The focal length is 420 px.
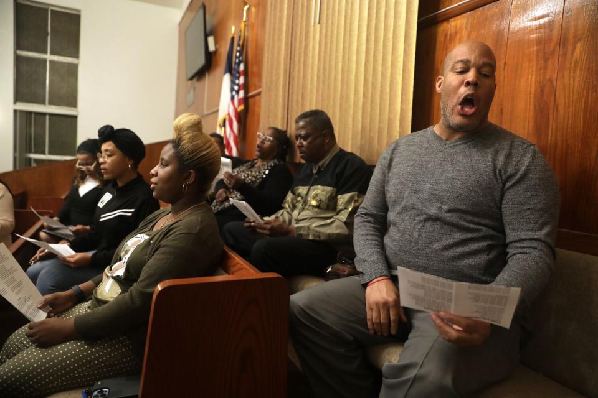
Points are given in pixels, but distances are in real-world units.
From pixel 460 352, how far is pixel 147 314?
0.92 metres

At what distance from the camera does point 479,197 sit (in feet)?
4.37

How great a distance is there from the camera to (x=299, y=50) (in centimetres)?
337

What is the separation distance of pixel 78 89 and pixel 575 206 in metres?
8.10

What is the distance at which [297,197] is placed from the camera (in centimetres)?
245

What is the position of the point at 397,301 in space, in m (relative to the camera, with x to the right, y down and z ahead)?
(0.32, 0.33, 1.34)

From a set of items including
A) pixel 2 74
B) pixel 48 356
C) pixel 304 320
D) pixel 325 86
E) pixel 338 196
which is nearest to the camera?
pixel 48 356

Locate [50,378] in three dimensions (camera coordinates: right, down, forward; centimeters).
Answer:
(-72, 52, 122)

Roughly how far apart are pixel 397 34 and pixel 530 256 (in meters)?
1.54

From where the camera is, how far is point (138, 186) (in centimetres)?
223

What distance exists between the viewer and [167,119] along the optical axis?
8219mm

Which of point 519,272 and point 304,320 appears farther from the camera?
point 304,320

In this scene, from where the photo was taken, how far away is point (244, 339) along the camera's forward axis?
4.04 ft

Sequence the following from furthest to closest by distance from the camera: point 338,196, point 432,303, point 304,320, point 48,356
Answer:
point 338,196 > point 304,320 > point 48,356 > point 432,303

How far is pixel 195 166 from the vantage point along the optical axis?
1491 mm

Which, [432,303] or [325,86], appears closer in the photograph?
[432,303]

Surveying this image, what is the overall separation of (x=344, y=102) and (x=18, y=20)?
23.4ft

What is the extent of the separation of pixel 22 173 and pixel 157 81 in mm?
3774

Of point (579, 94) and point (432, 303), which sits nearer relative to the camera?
point (432, 303)

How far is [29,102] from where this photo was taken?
7.29 meters

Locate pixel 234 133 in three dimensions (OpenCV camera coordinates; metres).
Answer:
(-0.69, -0.70, 4.45)

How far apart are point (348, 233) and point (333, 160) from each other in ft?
1.59

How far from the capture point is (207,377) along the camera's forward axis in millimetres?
1198
